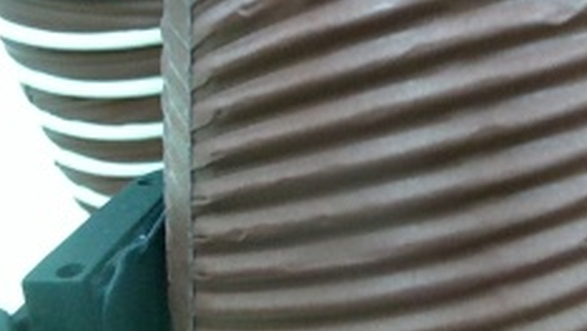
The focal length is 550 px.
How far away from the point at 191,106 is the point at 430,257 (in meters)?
0.032

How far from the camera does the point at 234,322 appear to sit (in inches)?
2.50

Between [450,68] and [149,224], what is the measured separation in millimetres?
52

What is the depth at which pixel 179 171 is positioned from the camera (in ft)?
0.227

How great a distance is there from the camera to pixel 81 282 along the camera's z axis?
6.8 centimetres

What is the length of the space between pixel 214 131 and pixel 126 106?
98 mm

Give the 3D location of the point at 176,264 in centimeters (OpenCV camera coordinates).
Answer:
(-1.4, 1.3, 7.2)

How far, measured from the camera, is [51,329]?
7.0 cm

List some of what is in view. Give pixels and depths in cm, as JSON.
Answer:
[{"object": "cup", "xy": [440, 169], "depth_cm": 5.1}]

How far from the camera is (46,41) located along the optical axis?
0.468 feet

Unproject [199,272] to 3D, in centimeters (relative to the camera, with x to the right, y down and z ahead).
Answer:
(-1.1, 1.3, 6.7)

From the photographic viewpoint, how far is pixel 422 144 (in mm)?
51

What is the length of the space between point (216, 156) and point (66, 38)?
0.314 feet

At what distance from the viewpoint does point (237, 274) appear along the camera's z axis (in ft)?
0.204

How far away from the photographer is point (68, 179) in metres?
0.187

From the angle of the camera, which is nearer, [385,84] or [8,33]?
[385,84]

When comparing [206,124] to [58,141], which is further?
[58,141]

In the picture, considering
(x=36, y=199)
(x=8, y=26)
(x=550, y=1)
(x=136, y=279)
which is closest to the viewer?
(x=550, y=1)
